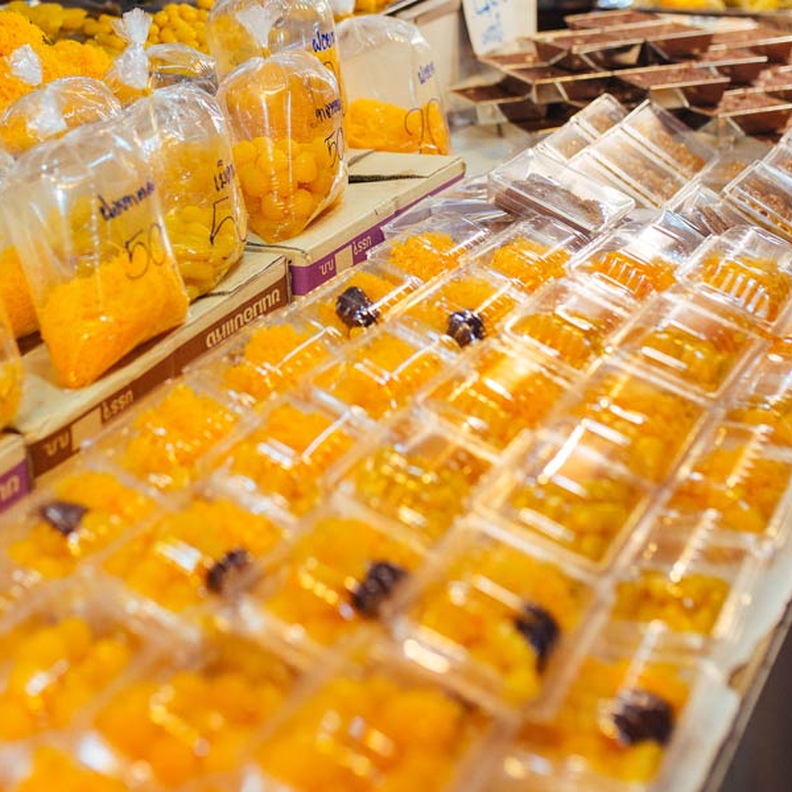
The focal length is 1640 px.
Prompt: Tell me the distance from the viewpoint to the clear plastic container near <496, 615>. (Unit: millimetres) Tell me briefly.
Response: About 825 millimeters from the camera.

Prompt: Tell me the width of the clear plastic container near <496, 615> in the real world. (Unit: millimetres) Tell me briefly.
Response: I'd say 99 millimeters.

